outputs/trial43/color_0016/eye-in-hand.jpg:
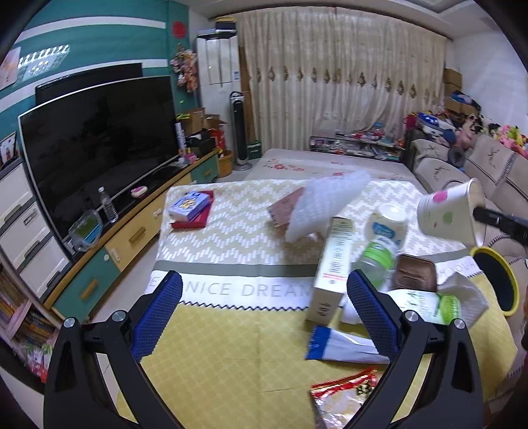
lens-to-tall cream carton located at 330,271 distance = 0.18 m
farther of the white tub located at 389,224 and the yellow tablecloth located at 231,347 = the white tub
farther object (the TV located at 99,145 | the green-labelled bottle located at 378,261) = the TV
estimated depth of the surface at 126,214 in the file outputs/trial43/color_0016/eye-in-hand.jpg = 1.05 m
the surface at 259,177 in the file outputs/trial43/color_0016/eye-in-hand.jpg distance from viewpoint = 1.79 m
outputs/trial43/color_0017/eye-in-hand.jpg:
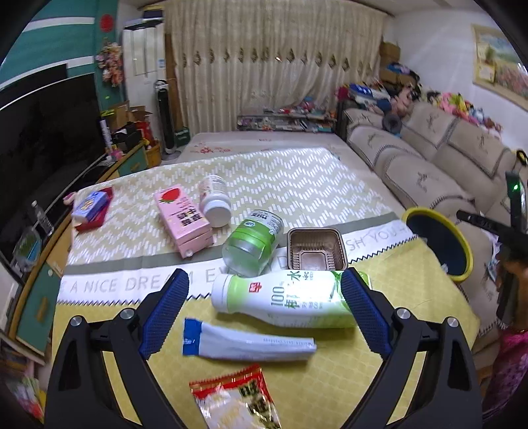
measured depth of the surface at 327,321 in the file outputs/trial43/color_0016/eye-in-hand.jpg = 0.20 m
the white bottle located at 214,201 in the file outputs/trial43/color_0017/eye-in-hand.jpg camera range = 0.27 m
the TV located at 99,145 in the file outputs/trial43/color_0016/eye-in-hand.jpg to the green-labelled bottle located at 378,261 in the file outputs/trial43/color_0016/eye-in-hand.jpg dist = 1.55 m
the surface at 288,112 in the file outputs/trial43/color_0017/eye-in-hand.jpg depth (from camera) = 2.29 m
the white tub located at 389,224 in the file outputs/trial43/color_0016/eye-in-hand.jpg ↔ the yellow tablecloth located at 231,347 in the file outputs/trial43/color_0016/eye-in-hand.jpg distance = 0.28 m
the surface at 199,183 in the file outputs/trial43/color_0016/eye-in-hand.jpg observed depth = 1.78 m
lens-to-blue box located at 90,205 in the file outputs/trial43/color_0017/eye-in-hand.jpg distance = 0.28 m
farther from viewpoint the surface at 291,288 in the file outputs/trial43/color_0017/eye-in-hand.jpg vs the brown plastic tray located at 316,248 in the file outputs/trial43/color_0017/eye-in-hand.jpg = the brown plastic tray located at 316,248 in the file outputs/trial43/color_0017/eye-in-hand.jpg
